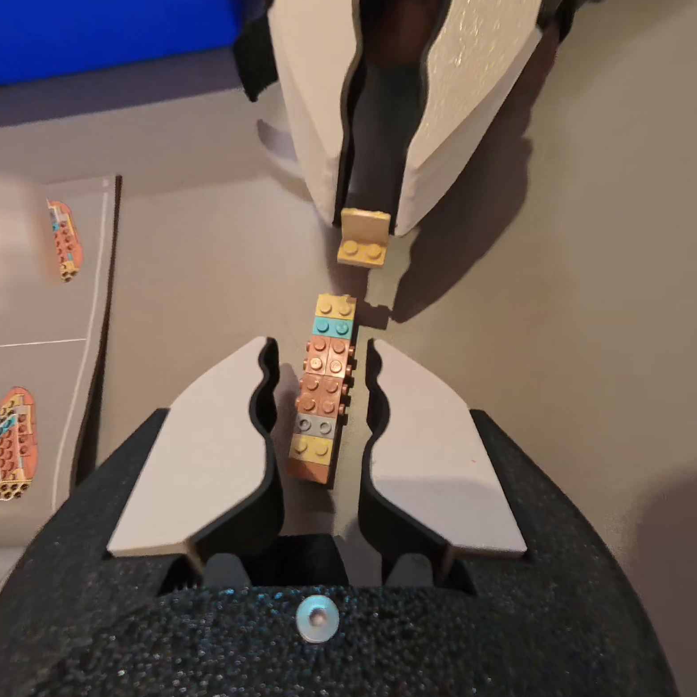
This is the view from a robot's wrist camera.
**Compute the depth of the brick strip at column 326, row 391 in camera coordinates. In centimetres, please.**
13.9 centimetres

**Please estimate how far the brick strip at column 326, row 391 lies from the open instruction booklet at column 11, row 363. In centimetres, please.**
15.6 centimetres

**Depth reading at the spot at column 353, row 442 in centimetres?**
14.9 centimetres

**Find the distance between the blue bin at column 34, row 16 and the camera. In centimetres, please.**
18.5 centimetres

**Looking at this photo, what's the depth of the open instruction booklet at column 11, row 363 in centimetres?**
16.2 centimetres

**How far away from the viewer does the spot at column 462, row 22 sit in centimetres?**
9.7 centimetres

